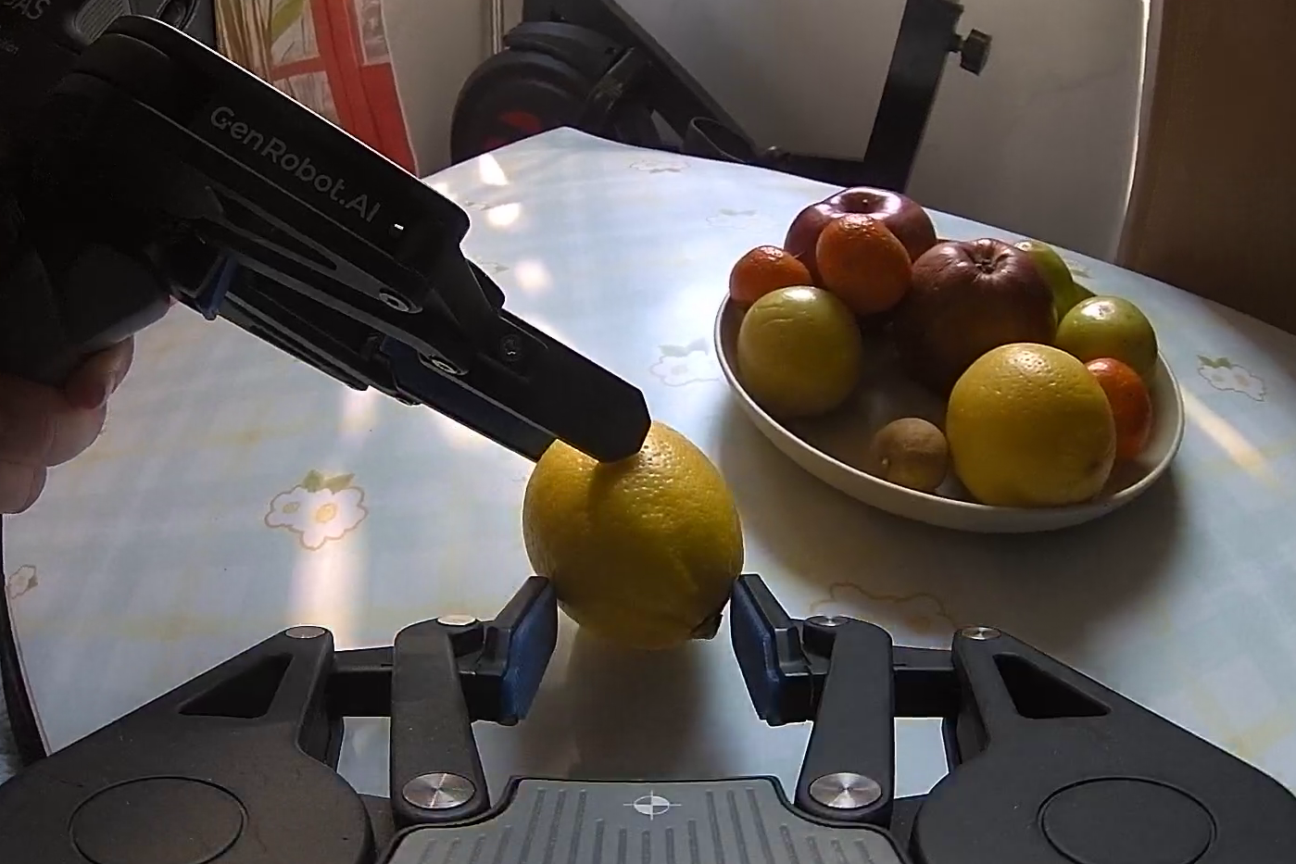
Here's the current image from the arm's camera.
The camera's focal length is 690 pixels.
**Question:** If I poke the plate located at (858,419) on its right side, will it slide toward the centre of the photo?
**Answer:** yes

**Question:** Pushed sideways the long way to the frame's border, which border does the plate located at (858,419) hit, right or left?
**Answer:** left

